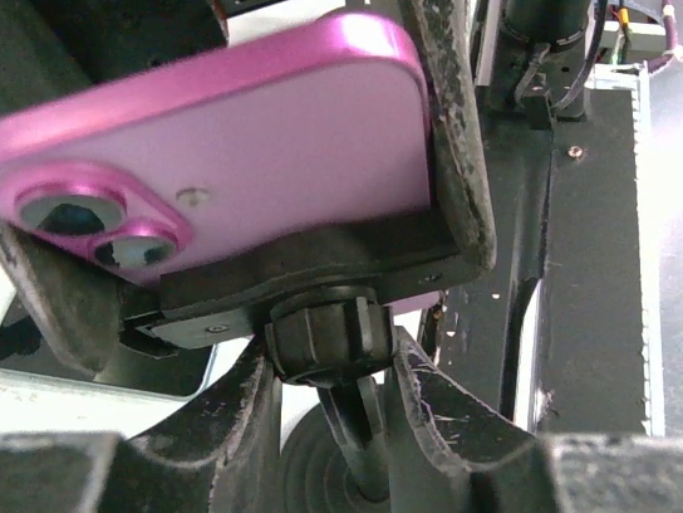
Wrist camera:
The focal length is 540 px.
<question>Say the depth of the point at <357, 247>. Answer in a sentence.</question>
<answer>Along the camera's viewing axis, the point at <357, 247> is 103mm out.</answer>
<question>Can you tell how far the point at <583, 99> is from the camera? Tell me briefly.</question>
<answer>The camera is separated from the point at <583, 99> by 404mm.</answer>
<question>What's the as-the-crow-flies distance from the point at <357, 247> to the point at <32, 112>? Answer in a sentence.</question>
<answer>A string stretched from the point at <357, 247> to the point at <32, 112> would measure 56mm.</answer>
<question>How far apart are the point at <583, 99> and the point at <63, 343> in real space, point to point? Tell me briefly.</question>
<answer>The point at <583, 99> and the point at <63, 343> are 406mm apart.</answer>
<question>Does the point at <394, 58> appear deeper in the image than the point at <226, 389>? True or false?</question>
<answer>false</answer>
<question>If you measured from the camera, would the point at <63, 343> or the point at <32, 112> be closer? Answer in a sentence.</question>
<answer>Comparing the point at <63, 343> and the point at <32, 112>, the smaller distance from the camera belongs to the point at <32, 112>.</answer>
